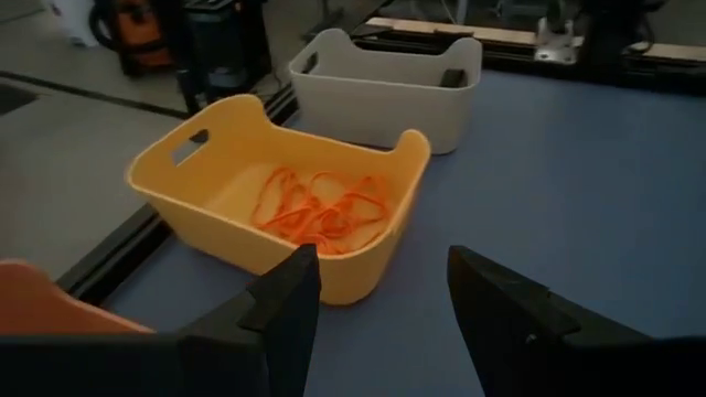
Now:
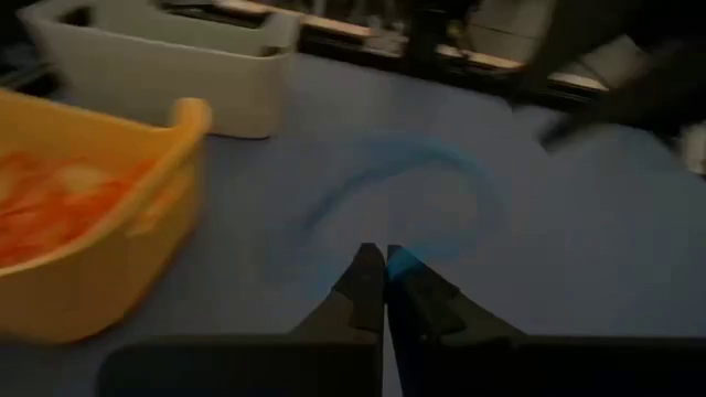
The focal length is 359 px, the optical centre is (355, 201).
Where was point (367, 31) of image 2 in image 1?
[534, 37]
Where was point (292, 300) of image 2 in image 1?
hidden
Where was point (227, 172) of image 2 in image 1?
[424, 183]
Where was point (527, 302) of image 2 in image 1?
out of view
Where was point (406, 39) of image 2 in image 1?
[579, 42]
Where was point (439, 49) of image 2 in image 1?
[623, 51]
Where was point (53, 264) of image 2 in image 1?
[364, 253]
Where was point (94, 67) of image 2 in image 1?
[327, 103]
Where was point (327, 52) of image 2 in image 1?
[495, 64]
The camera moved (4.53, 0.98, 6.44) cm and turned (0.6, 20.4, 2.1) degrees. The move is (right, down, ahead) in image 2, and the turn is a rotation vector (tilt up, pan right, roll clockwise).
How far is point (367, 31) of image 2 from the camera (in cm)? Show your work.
Same point in image 1: (534, 37)
Lens distortion: small
Corrected for the turn = (534, 37) rotated by (-0.6, -20.4, -2.1) degrees = (388, 54)
Shift in y = 54 − 31 = 23 px
Pixels from centre = 54 − 201 = -147 px
Depth = (focal length × move down − pixels from centre × move ahead) / shift = (359 × 0.98 − (-147) × 6.44) / 23 = (351.82 − (-946.68)) / 23 = 1298.5 / 23 = 56.5 cm
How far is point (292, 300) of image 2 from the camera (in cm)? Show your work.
Same point in image 1: hidden, so can't triangulate
Depth by eye ≈ 22.0 cm
